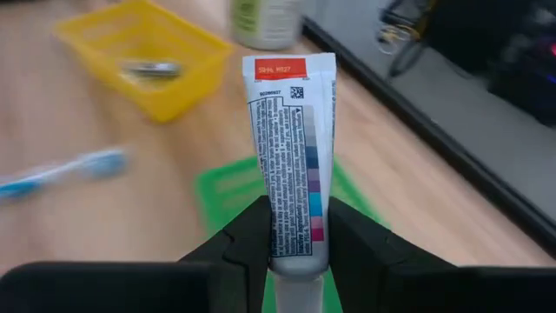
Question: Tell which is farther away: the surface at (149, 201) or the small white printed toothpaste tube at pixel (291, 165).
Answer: The surface at (149, 201).

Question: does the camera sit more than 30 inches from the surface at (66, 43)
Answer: No.

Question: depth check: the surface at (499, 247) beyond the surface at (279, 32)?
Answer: No.

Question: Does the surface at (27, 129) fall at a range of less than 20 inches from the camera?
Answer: Yes.

